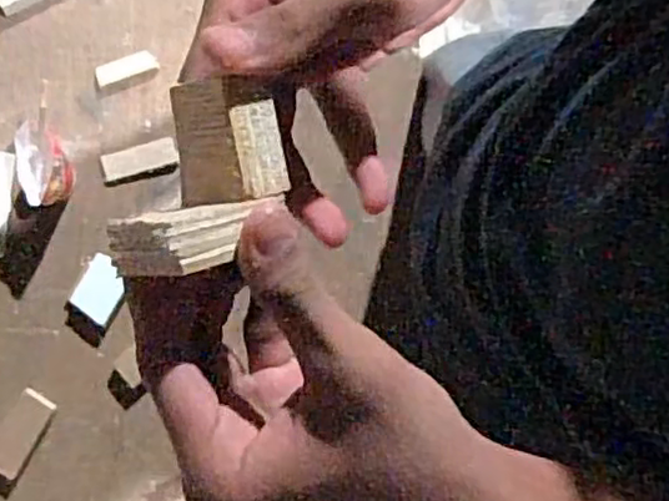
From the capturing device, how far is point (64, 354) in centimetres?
63.6

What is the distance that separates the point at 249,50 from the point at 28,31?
1.617ft

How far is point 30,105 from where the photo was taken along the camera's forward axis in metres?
0.647

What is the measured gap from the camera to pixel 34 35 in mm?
655

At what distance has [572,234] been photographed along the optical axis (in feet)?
1.516

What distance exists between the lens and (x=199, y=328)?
0.925ft

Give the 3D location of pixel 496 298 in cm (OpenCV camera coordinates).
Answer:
(8.9, 2.7, 48.3)

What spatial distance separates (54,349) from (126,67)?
0.811 ft

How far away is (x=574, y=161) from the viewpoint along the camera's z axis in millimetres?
461

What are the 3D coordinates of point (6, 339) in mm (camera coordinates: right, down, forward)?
(-271, 74, 625)

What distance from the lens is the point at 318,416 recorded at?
0.864ft

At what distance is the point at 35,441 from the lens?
0.617 meters

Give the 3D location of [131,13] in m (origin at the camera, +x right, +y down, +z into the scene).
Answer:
(-0.176, -0.207, 0.671)

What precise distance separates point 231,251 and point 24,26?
0.507 m

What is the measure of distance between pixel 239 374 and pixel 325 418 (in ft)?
0.172

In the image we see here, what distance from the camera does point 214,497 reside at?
262 millimetres
